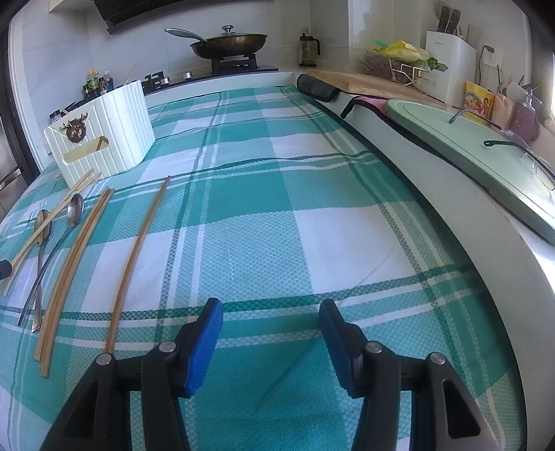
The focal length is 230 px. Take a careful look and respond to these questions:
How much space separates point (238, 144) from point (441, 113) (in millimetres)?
298

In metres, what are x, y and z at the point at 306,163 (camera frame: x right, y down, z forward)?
(0.032, -0.070, 0.246)

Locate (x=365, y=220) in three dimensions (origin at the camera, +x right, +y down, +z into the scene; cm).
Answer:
(7.2, -0.5, 17.5)

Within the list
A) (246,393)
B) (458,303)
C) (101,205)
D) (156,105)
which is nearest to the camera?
(246,393)

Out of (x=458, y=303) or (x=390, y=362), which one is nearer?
(x=390, y=362)

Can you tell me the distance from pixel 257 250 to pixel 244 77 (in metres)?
0.65

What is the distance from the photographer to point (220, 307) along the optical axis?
11.1cm

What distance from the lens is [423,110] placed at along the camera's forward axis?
21.4 centimetres

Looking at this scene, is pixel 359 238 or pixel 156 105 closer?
pixel 359 238

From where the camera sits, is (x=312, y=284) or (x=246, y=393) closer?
(x=246, y=393)

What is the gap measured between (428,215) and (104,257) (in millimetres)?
293

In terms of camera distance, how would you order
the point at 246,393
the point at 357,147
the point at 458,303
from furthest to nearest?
the point at 357,147, the point at 458,303, the point at 246,393

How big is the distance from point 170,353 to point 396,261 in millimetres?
148

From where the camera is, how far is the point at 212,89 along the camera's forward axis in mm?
598

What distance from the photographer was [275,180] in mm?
223

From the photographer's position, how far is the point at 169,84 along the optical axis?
63.8 centimetres

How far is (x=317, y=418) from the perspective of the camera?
7.7 centimetres

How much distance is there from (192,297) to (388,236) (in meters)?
0.15

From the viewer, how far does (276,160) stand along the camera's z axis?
25.4 centimetres

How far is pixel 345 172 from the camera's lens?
0.23 m

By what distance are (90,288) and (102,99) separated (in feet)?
0.78

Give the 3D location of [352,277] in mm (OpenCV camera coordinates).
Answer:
(49, 33, 139)

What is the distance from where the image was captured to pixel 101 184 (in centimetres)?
25.5
